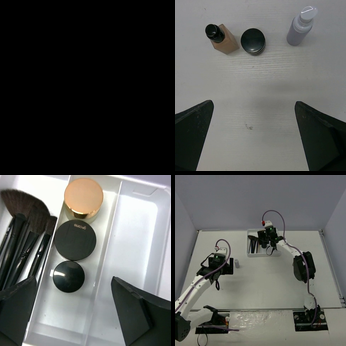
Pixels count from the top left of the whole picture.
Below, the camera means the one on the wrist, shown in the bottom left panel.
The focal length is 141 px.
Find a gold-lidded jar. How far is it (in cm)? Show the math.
Position in the image: (83, 197)
Edge pixels: (64, 198), (103, 198)
Size in the image = 103 - 64 = 39 px
Real size ≈ 5.5 cm
Depth = focal length × real size / size in the image = 141 × 5.5 / 39 = 19.9 cm
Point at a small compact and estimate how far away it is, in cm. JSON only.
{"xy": [69, 276], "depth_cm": 19.7}
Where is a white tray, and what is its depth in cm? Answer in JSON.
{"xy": [164, 246], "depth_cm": 20.5}
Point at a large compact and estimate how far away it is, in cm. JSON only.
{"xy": [75, 241], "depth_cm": 20.7}
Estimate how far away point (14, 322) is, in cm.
10.0
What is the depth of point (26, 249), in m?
0.222
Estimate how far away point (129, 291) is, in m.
0.099
